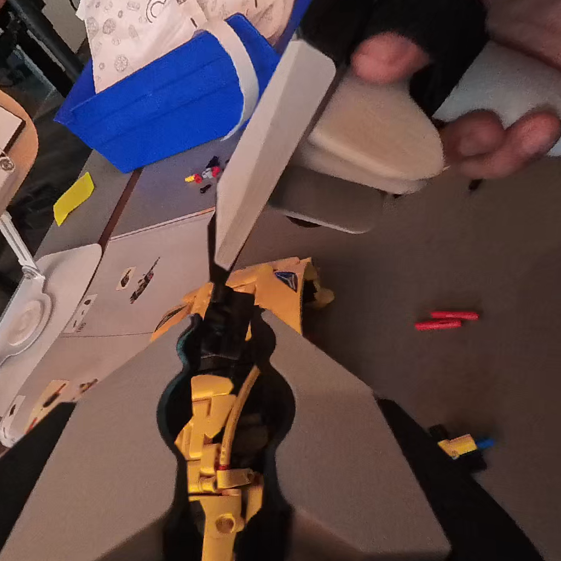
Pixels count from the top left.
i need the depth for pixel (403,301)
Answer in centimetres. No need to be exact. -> About 28cm from the camera.
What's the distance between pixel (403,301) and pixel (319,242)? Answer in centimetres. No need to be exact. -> approx 9cm
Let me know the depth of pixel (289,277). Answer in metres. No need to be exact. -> 0.27m or so.
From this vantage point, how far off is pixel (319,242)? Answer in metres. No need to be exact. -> 0.35m or so.
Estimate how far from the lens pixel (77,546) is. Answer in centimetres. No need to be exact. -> I'd say 6cm.
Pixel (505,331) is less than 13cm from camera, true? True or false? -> false
